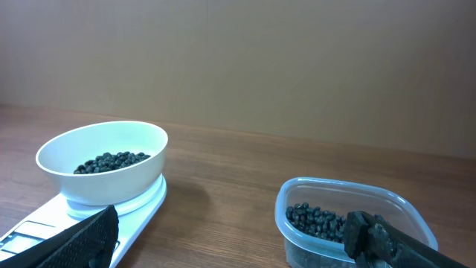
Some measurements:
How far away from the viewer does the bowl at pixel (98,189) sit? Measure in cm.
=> 28.6 centimeters
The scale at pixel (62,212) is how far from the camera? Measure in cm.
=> 32.2 centimeters
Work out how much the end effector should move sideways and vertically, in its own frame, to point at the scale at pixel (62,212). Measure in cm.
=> left 23.5 centimeters; down 16.0 centimeters
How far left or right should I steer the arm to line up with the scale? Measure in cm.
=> left 23.5 centimeters
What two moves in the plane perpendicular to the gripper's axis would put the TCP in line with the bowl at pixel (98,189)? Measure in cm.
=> left 16.4 centimeters; down 10.8 centimeters
